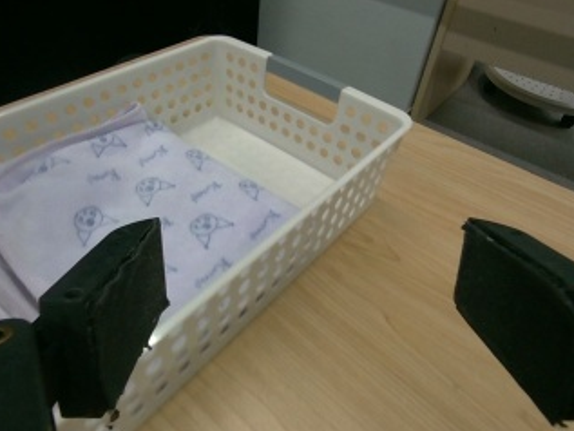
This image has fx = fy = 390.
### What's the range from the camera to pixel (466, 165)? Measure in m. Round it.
0.39 meters

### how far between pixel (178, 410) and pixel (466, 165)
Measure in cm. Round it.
33 centimeters

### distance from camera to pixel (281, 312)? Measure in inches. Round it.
10 inches

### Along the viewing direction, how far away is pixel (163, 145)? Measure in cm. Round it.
32 centimeters

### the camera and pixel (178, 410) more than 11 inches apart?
no

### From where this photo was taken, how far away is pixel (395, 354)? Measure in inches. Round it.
10 inches

